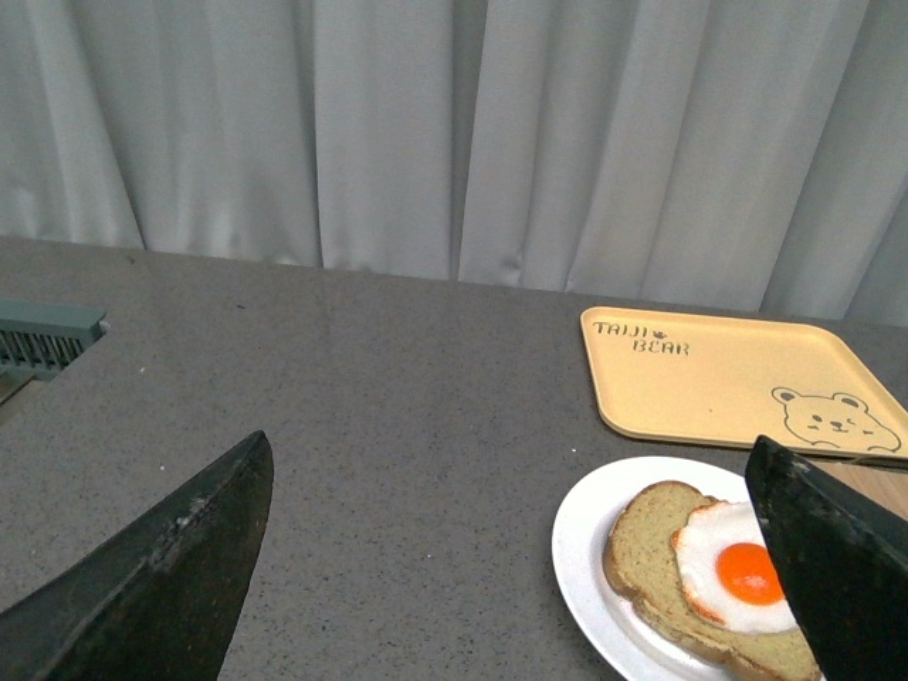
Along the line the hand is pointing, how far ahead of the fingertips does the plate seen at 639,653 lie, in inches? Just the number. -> 4.7
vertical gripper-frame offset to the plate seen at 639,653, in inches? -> down 9.9
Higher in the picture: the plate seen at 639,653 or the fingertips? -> the fingertips
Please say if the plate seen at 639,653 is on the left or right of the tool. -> right
